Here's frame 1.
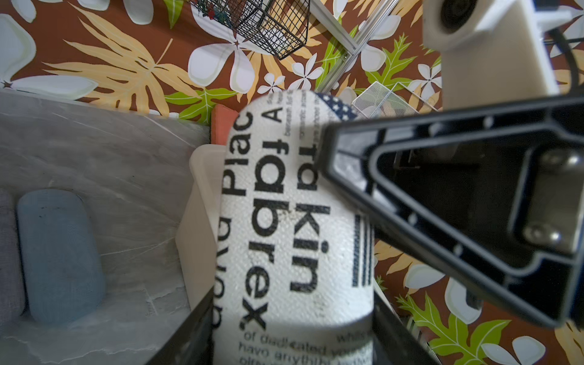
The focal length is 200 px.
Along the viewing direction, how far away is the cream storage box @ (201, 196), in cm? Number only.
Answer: 22.5
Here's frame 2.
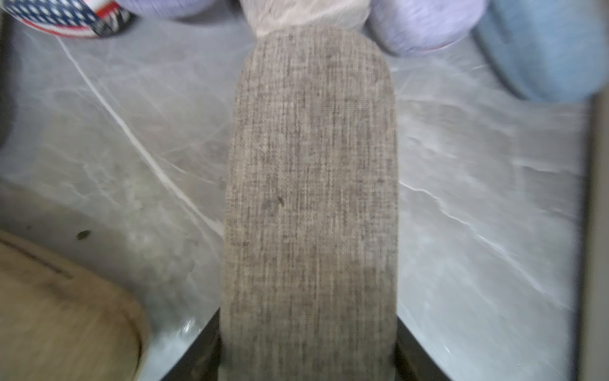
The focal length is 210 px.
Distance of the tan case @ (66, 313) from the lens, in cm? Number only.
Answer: 8.5
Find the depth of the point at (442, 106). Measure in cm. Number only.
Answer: 13.8
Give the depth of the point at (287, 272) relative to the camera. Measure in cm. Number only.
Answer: 6.3
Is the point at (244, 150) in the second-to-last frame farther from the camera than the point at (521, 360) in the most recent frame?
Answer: no
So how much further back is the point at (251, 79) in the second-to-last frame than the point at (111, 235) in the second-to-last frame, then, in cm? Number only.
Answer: 29.4
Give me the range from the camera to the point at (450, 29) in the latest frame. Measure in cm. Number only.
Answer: 11.2
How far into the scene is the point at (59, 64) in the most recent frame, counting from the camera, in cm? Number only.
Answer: 12.1
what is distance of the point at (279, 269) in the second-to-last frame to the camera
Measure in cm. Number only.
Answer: 7.1
